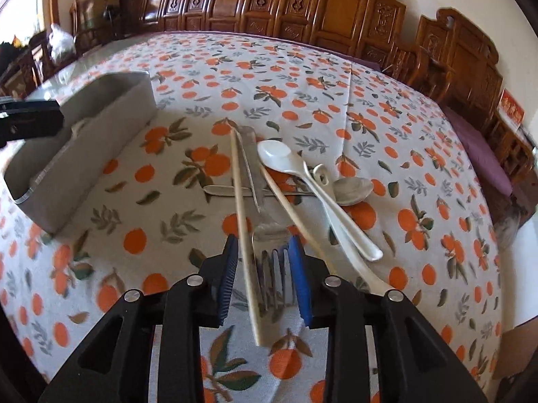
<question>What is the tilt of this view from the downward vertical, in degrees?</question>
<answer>34°</answer>
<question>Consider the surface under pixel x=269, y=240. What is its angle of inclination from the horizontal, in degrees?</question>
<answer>1°</answer>
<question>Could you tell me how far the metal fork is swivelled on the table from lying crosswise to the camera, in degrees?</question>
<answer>80°</answer>
